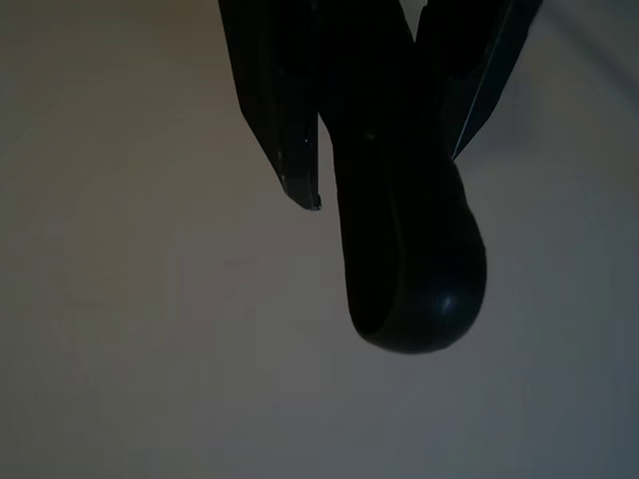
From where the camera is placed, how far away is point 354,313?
2.57 inches

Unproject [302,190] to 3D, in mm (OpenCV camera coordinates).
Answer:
(-4, -13, 88)

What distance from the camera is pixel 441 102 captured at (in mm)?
69

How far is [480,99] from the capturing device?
7.1cm

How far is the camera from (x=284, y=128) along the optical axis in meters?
0.071

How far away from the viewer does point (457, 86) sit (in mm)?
68

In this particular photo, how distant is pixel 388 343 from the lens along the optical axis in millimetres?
63

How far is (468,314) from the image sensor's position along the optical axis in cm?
6.0

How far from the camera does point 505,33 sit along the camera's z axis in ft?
0.200

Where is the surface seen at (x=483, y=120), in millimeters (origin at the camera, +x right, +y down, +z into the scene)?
(32, -24, 76)

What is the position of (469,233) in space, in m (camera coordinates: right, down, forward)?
(0.023, -0.002, 0.060)

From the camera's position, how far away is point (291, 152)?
0.248 ft
